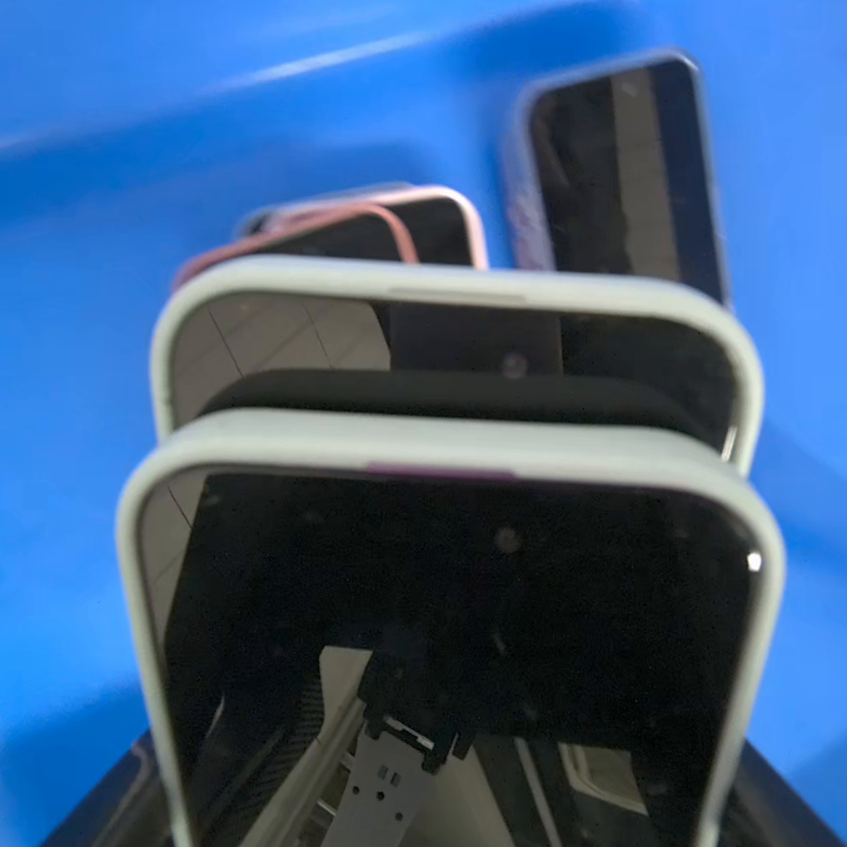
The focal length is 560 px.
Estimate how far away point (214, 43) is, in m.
0.188
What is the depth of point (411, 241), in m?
0.181
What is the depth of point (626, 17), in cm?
22.6
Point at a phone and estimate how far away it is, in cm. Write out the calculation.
Location: (609, 165)
Edges: (508, 202), (711, 175)
Span in pixels = sqrt((711 - 508)**2 + (202 - 175)**2) = 205 px
Actual span ~ 7.7 cm
Depth = focal length * actual span / span in pixels = 560 * 7.7 / 205 = 21.0 cm
